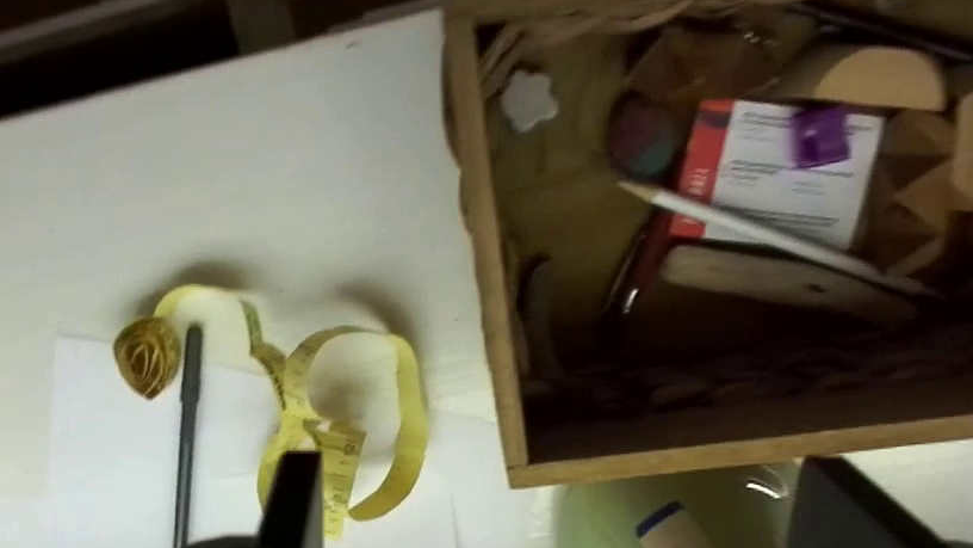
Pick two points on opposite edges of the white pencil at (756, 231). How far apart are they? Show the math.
Real span ≈ 15.9 cm
Opposite edges: (620, 183), (930, 294)
Span in pixels = √((930 − 620)² + (294 − 183)²) = 329 px
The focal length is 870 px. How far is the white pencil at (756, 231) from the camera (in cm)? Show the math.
Distance from the camera = focal length × real span ÷ span in pixels = 870 × 15.9 ÷ 329 = 42.0 cm
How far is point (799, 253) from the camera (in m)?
0.420
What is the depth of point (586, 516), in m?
0.451
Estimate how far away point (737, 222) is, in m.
0.417
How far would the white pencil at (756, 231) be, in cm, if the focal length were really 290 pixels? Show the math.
Distance from the camera = focal length × real span ÷ span in pixels = 290 × 15.9 ÷ 329 = 14.0 cm
